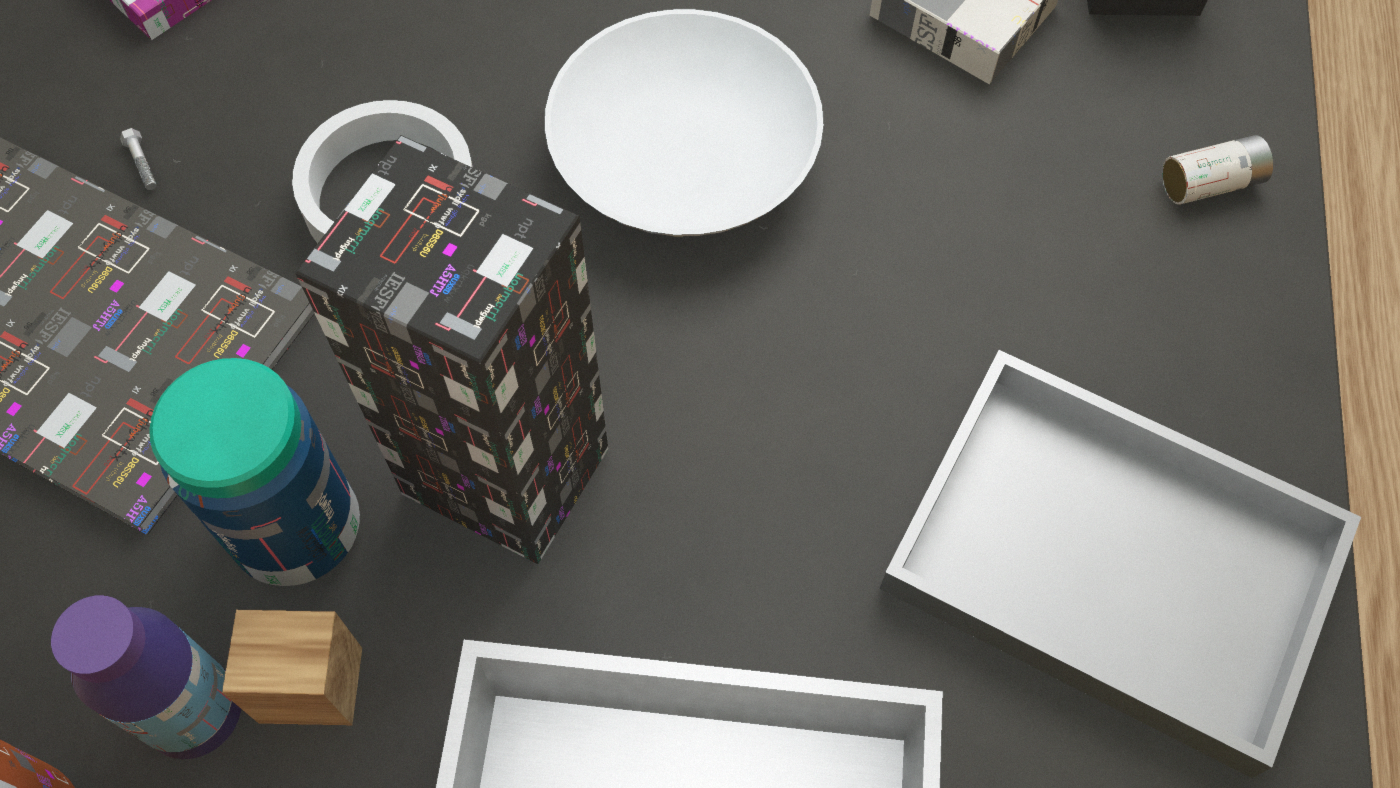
1. If I'm looking through this camera, how far away is the bottle located at (145, 676)?
536 millimetres
2. If I'm looking through this camera, how far away is the bowl located at (683, 122)?
766 millimetres
3. If I'm looking through this camera, how far away is the spot at (1326, 131)?
1941 millimetres
4. If I'm looking through this camera, how far away is the tray located at (1126, 562)?
656 millimetres
5. If I'm looking through this camera, how far away is the box located at (466, 342)?
475 millimetres
